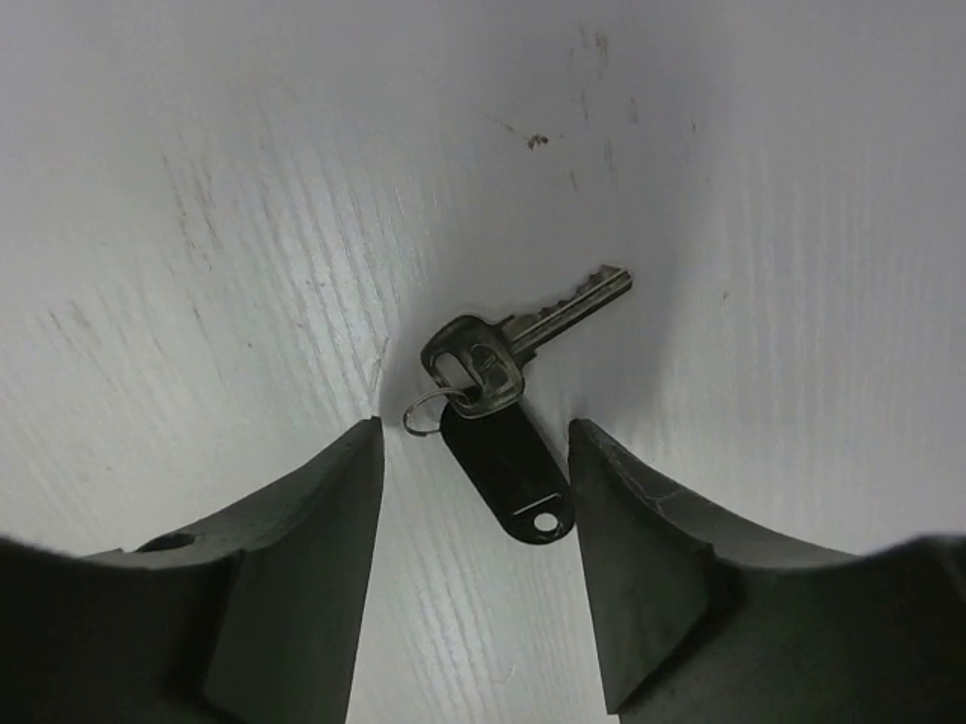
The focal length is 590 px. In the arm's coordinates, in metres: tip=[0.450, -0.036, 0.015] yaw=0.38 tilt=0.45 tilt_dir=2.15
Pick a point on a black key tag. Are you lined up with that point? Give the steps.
Black key tag: pixel (501, 451)
Where the gripper would land: (475, 429)
Gap right in the picture ≈ 0.006 m
Gap up in the picture ≈ -0.006 m
Picture right, in the arm's axes = (cos(yaw), sin(yaw)) = (cos(0.38), sin(0.38)) = (0.929, 0.371)
Picture up, in the arm's axes = (-sin(yaw), cos(yaw)) = (-0.371, 0.929)
Move = gap right × picture right + gap up × picture up = 0.006 × (0.929, 0.371) + (-0.006) × (-0.371, 0.929) = (0.008, -0.003) m
New position = tip + move = (0.450, -0.036) + (0.008, -0.003) = (0.458, -0.039) m
Distance to move = √(0.008² + (-0.003)²) = 0.009 m
Lined up (within 0.02 m)? 0.009 < 0.02, so yes
